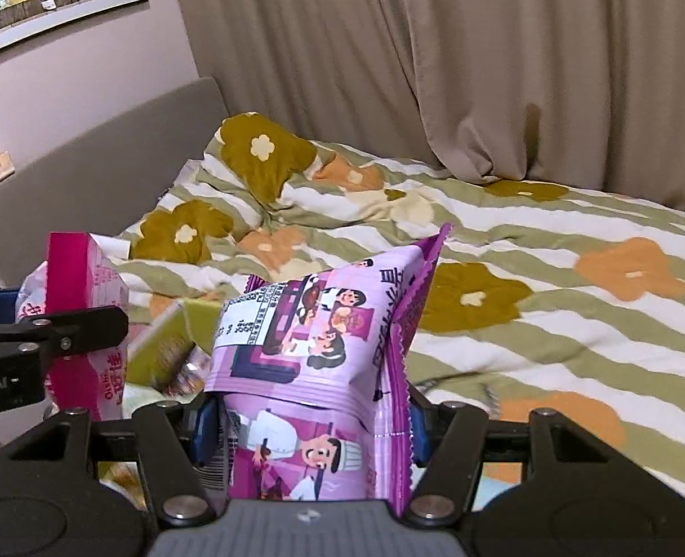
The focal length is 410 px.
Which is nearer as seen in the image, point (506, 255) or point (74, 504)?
point (74, 504)

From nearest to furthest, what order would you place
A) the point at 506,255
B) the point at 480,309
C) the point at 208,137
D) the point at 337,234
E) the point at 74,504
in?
the point at 74,504, the point at 480,309, the point at 506,255, the point at 337,234, the point at 208,137

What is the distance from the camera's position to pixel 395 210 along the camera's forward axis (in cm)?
106.3

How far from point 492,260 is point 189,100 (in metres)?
1.21

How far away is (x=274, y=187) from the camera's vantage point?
1.17 metres

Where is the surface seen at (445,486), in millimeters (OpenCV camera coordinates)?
(18, 35, 63)

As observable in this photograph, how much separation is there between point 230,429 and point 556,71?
1225 mm

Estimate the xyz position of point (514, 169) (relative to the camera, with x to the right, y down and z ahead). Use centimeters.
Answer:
(53.3, -33.2, 118.0)

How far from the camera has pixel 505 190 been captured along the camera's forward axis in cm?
110.2

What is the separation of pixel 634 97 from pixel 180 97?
4.985 ft

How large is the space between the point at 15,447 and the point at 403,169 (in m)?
1.35

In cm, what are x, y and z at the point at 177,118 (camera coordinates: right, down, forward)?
(-58.9, -58.6, 135.1)

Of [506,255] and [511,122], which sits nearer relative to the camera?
[506,255]

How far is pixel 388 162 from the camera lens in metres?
1.37

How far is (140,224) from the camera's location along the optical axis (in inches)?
42.99

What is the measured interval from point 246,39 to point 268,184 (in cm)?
66.3

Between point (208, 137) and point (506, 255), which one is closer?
point (506, 255)

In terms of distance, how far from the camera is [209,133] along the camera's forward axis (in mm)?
1481

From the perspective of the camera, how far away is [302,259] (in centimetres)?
99.8

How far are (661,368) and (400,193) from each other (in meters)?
0.78

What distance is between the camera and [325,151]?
1.23 metres

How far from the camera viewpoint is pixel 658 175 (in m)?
0.98

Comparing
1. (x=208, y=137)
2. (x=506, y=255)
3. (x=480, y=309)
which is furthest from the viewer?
(x=208, y=137)
